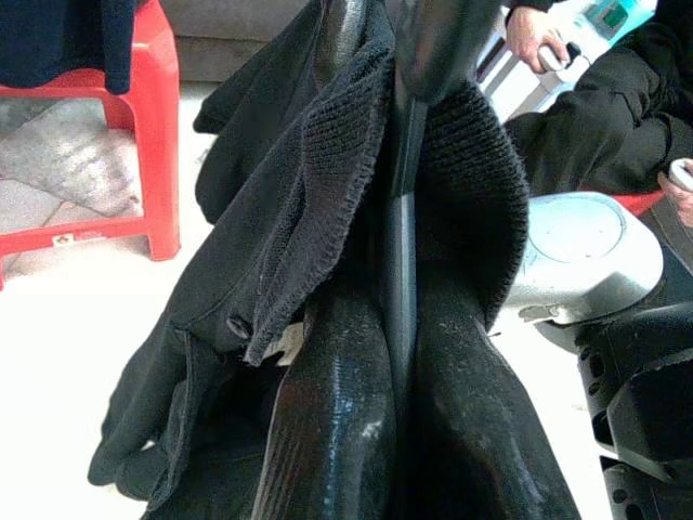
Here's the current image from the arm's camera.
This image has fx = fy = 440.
**Give the depth of the surface at column 567, row 250 relative to the camera. (Unit: cm)**
25.7 cm.

**Which sits further from the lens, the surface at column 653, row 320 or the surface at column 430, row 246?**
The surface at column 653, row 320.

**Estimate the camera's range to the surface at column 458, row 114. (Unit: cm)**
6.5 cm.

